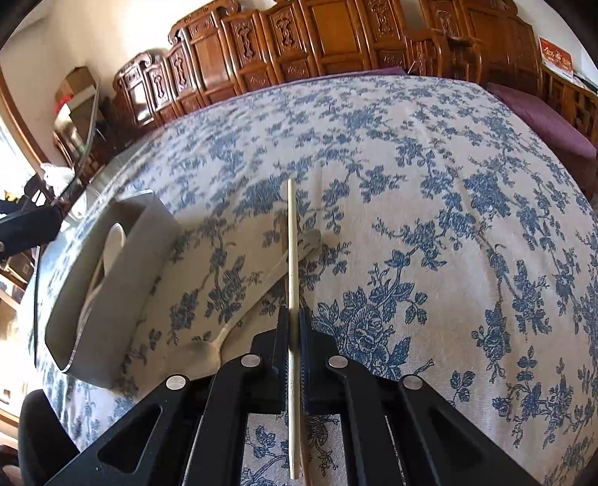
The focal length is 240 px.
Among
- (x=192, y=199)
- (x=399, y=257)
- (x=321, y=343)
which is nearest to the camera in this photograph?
(x=321, y=343)

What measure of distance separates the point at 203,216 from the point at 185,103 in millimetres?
1454

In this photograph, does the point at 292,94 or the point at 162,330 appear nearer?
the point at 162,330

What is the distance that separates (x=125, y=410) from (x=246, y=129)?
1.441 ft

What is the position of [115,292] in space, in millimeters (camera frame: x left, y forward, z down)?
(159, 159, 41)

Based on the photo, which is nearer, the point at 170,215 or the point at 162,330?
the point at 162,330

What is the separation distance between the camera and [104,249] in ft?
0.722

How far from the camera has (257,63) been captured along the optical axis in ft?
3.275

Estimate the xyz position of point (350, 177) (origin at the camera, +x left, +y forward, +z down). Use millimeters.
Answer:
(-51, 227, -65)

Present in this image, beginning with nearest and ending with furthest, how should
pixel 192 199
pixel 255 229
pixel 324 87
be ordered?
pixel 255 229 → pixel 192 199 → pixel 324 87

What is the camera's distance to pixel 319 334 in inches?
3.82

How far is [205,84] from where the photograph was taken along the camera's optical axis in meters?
1.126

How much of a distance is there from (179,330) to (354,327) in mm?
135

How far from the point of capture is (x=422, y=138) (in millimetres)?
246

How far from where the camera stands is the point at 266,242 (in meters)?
0.200

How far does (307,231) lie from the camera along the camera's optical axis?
0.195m

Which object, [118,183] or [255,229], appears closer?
[255,229]

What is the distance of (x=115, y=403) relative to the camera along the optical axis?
0.423 ft

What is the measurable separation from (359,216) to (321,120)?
0.215 meters

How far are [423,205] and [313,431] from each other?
18.6 cm

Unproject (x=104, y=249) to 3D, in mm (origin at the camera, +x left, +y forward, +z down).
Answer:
(236, 220, 4)

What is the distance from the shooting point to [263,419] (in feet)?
0.369

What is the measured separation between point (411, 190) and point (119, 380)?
1.055ft
